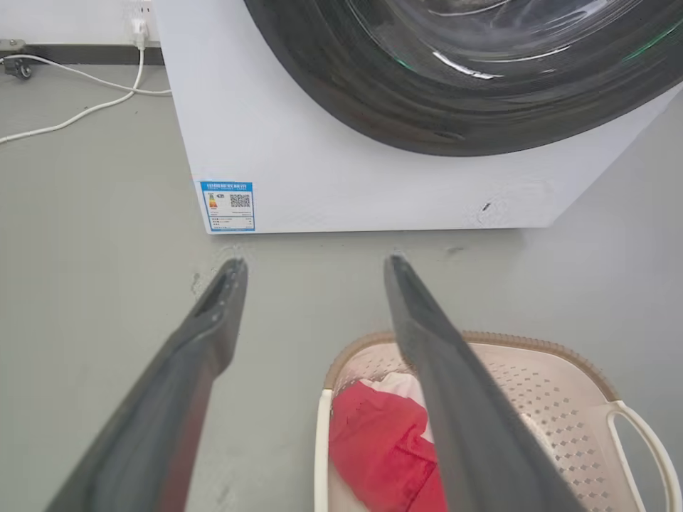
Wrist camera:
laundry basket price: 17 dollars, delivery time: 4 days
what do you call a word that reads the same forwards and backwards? a word that reads the same both ways is called a palindrome.
Q: distance between the spot at (496, 89) and the basket located at (546, 385)? 33.6 cm.
In terms of distance from the camera, by what margin does the basket located at (546, 385) exceed the spot at (615, 470)? 6.4 cm.
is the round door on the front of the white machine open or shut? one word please shut
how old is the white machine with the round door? can't tell from the photo
Please report the distance between the lens and the spot at (437, 271). 62.1 cm.
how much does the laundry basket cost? the laundry basket costs 17 dollars.
Does the spot at (428, 488) or the spot at (632, 378) sit farther from the camera? The spot at (632, 378).
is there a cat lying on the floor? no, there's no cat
